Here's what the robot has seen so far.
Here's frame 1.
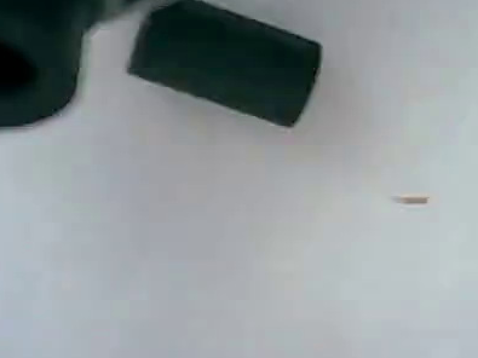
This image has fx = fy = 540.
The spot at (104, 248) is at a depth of 26 cm.
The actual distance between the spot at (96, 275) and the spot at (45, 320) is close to 3 cm.
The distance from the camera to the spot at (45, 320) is 24 cm.
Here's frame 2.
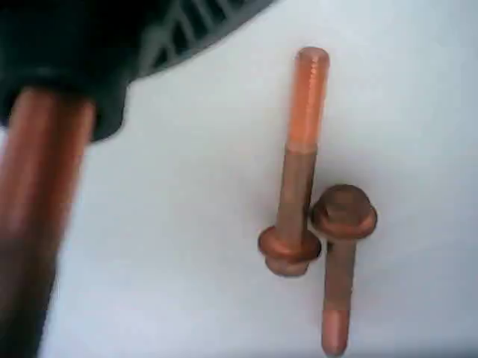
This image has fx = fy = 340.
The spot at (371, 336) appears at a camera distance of 19 cm.
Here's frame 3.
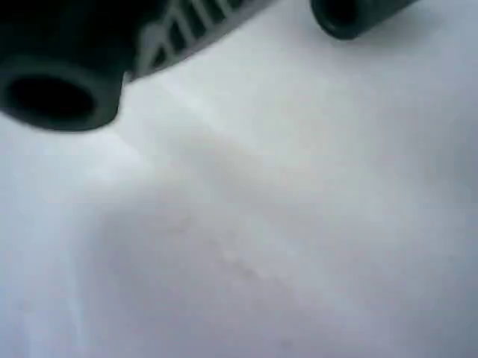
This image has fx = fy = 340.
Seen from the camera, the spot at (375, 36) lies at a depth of 13 cm.
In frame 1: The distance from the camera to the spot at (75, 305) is 25 cm.
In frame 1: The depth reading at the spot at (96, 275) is 25 cm.
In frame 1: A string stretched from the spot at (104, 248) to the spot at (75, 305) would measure 3 cm.
